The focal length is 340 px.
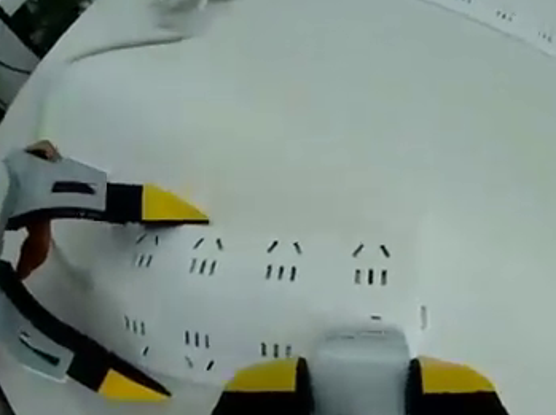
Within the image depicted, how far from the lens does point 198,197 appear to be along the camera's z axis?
231 mm

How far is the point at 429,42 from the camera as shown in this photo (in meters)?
0.225

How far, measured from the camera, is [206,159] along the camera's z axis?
239 mm

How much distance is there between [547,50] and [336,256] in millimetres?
252

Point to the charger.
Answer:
(360, 366)

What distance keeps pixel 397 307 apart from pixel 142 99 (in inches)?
10.72

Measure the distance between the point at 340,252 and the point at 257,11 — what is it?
9.48 inches

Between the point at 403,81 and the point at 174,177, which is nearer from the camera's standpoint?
the point at 403,81

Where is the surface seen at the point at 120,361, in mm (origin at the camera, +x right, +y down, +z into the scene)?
(-111, 98, 190)

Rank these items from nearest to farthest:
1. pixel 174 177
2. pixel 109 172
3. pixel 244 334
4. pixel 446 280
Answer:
pixel 446 280 < pixel 244 334 < pixel 174 177 < pixel 109 172

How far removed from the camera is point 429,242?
0.587ft

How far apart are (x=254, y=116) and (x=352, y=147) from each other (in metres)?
0.077

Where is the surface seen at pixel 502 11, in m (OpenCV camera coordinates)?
(0.192, -0.187, 0.219)

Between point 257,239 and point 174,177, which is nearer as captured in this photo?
point 257,239

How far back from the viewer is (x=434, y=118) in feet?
0.665

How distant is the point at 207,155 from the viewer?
0.240 metres

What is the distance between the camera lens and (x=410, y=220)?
186 mm

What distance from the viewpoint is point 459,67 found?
0.691ft
